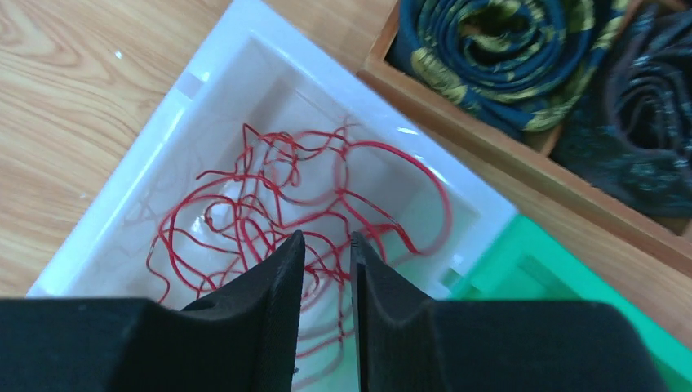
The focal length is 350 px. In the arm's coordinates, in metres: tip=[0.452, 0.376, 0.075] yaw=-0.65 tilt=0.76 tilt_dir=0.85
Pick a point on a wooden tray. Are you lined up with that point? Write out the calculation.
Wooden tray: at (659, 234)
Going straight down, the gripper lands at: (326, 219)
Error right in the image ≈ 0.157 m
Error up in the image ≈ 0.000 m
Image right, in the arm's axes = (cos(yaw), sin(yaw)) = (cos(-0.65), sin(-0.65)) = (0.796, -0.605)
Image up, in the arm's axes = (-sin(yaw), cos(yaw)) = (0.605, 0.796)
Move = error right × image right + error up × image up = 0.157 × (0.796, -0.605) + 0.000 × (0.605, 0.796) = (0.125, -0.095) m
New position = tip + move = (0.452, 0.376) + (0.125, -0.095) = (0.577, 0.281) m
Distance to move = √(0.125² + (-0.095)²) = 0.157 m
Lined up (within 0.02 m)? 0.157 ≥ 0.02, so no
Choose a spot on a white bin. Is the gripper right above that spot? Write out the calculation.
White bin: at (227, 91)
Going straight down, the gripper lands at: (326, 219)
Error right in the image ≈ -0.038 m
Error up in the image ≈ 0.060 m
Image right, in the arm's axes = (cos(yaw), sin(yaw)) = (cos(-0.65), sin(-0.65)) = (0.796, -0.605)
Image up, in the arm's axes = (-sin(yaw), cos(yaw)) = (0.605, 0.796)
Move = error right × image right + error up × image up = -0.038 × (0.796, -0.605) + 0.060 × (0.605, 0.796) = (0.006, 0.071) m
New position = tip + move = (0.452, 0.376) + (0.006, 0.071) = (0.458, 0.447) m
Distance to move = √(0.006² + 0.071²) = 0.071 m
Lined up (within 0.02 m)? 0.071 ≥ 0.02, so no
